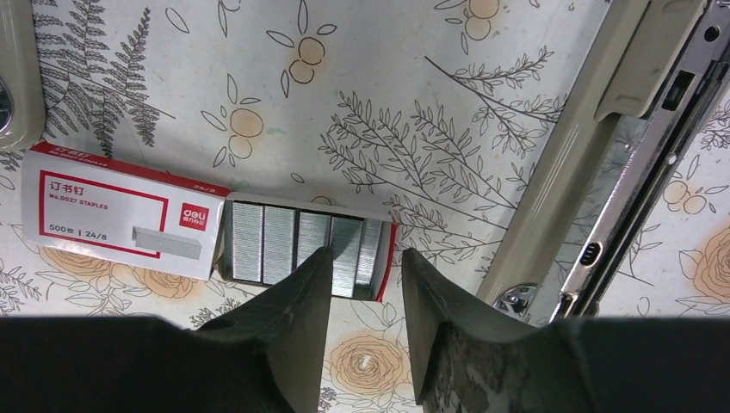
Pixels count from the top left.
Input: For a 20 millimetres opening, is the box at pixel (110, 210) narrow enough? Return a boolean.
Output: false
Input: Quick one: depth of the grey staple strip at pixel (173, 244)?
Output: I'd estimate 148 millimetres.
Input: I want to know how far the box at pixel (110, 210) is from the camera.
Output: It's roughly 140 millimetres from the lens.
